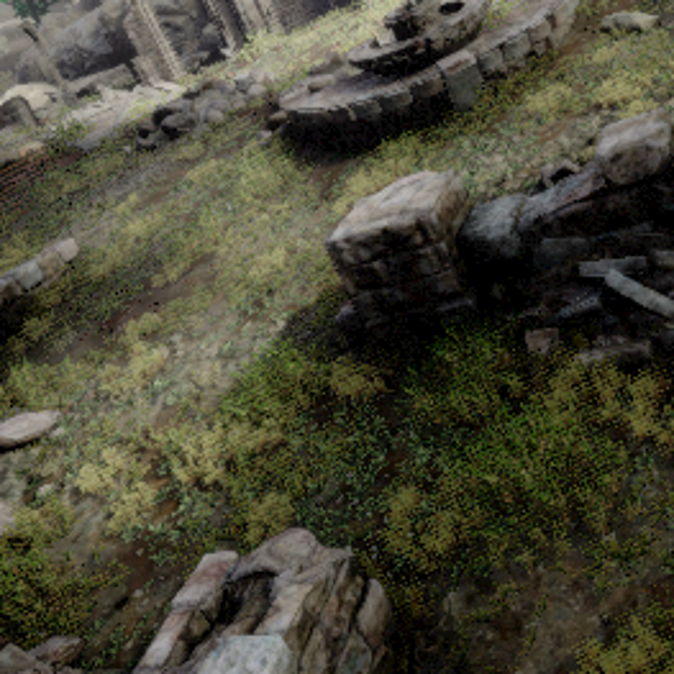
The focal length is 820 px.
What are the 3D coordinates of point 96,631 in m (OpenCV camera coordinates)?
(-2.29, 2.83, 8.20)

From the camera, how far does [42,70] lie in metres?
53.9

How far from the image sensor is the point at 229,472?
900 centimetres

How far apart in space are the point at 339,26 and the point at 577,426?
1986 centimetres

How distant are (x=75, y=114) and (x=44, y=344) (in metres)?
17.0

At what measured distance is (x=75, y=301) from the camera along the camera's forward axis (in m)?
16.1

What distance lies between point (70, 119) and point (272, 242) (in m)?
18.1

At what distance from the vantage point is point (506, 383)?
312 inches

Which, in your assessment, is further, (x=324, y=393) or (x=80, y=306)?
(x=80, y=306)

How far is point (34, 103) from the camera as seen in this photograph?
49.8m

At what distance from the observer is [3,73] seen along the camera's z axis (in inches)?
2442

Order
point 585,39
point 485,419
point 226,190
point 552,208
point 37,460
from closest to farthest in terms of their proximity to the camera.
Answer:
point 485,419
point 552,208
point 37,460
point 585,39
point 226,190

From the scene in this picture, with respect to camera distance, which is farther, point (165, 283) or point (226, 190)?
point (226, 190)

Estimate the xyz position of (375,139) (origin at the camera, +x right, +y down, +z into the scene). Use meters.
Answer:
(0.75, -3.64, 14.95)

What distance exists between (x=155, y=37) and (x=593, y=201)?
2404 centimetres

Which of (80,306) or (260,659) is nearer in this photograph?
(260,659)

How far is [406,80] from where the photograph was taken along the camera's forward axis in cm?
1528

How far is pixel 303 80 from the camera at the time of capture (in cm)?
1883

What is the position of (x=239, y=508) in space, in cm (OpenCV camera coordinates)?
(-98, 177, 866)

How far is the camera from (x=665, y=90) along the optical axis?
11.1 meters

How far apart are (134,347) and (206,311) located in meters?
1.19

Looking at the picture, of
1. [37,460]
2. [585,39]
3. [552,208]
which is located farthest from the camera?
[585,39]

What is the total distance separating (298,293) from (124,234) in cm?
724
